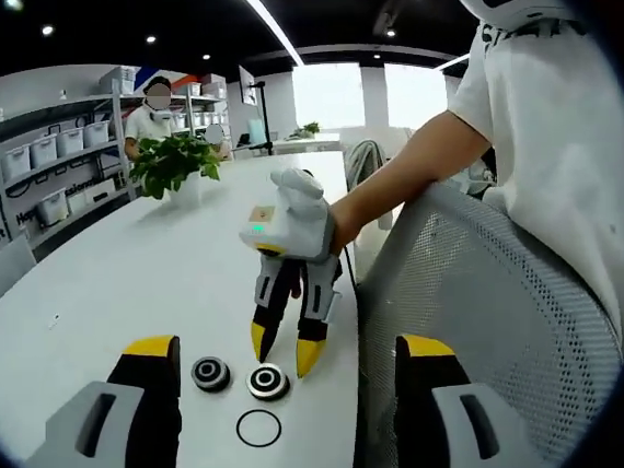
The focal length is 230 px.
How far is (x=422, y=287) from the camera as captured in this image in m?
0.234

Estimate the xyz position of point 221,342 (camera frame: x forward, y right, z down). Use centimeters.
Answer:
(25.9, -11.5, 14.1)

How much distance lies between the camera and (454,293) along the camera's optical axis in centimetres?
18.7

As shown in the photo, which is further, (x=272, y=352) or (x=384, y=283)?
(x=384, y=283)

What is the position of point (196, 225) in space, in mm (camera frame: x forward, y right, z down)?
(613, -333, -24)

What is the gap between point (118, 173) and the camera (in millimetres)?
2042

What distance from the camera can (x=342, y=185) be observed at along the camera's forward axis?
872 millimetres

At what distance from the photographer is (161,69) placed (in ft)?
8.633

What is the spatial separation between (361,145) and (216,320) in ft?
3.000

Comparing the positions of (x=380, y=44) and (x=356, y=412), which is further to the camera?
(x=380, y=44)

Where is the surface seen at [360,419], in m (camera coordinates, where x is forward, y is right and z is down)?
(0.178, 0.054, 0.190)

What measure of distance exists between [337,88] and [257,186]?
5309mm

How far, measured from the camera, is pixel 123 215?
31.44 inches

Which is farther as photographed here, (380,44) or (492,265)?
(380,44)

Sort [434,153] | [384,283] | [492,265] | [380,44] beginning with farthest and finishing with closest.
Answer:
[380,44]
[384,283]
[434,153]
[492,265]

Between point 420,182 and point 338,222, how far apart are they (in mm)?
119

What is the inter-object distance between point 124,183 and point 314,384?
9.881 feet

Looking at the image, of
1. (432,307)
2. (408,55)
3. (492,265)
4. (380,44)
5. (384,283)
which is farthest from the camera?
(408,55)

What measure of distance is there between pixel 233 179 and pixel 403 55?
5.709m

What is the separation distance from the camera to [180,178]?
0.712 m

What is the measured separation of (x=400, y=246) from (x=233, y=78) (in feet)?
20.727

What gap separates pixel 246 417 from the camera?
170 mm

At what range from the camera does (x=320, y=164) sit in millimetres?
1294
